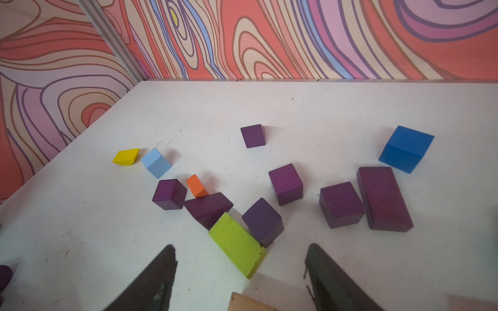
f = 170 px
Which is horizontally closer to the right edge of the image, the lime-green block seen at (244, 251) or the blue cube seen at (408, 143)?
the blue cube

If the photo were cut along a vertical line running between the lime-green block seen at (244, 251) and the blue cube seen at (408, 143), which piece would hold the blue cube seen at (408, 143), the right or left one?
right

